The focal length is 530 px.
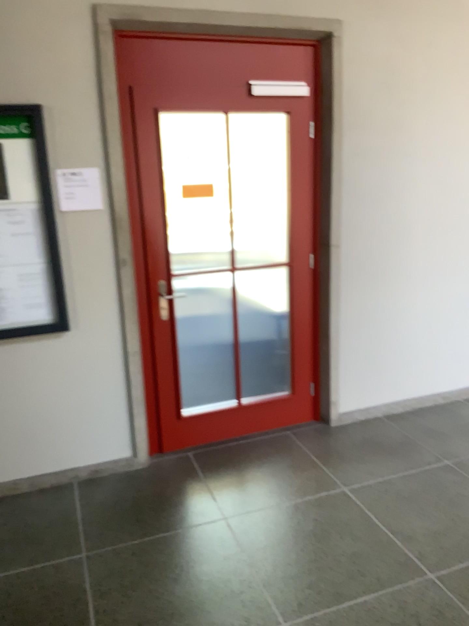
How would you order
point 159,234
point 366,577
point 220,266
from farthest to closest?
point 220,266 > point 159,234 > point 366,577

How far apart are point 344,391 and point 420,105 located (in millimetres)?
1911

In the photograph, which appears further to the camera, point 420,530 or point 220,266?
point 220,266

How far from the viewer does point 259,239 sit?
320 cm

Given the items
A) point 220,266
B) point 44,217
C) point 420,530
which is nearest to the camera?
point 420,530

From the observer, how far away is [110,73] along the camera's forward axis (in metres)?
2.68

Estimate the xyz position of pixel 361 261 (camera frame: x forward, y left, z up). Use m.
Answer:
(3.42, -0.83, 0.29)

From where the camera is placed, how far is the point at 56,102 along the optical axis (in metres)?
2.58

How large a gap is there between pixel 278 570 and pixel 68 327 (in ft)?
5.22

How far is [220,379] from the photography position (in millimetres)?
3318

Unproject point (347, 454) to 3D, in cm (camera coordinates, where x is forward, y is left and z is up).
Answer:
(312, -67, -88)

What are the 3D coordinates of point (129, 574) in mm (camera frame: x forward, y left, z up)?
(2240, 443, -1142)

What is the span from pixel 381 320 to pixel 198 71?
195 cm

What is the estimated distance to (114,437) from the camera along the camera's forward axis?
307 centimetres

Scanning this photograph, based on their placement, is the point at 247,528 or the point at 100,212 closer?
the point at 247,528

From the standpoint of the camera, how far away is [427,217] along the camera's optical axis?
3484mm

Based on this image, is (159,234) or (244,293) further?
(244,293)

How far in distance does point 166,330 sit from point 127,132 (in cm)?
112

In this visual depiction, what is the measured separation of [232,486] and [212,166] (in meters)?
1.78

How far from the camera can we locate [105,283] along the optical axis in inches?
112

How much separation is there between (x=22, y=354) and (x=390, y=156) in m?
2.49

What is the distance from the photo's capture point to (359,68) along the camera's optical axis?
3111mm

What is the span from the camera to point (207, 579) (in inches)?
86.5
